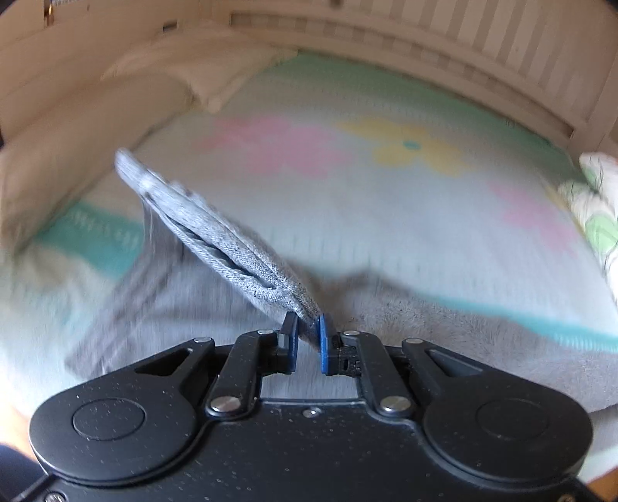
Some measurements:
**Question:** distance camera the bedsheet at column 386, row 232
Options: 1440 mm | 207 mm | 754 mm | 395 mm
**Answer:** 395 mm

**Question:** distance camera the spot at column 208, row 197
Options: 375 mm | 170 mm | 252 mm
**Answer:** 375 mm

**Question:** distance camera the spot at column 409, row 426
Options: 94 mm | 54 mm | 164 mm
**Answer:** 54 mm

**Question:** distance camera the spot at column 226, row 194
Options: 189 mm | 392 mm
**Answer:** 392 mm

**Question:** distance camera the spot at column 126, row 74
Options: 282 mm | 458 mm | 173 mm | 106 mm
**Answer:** 458 mm

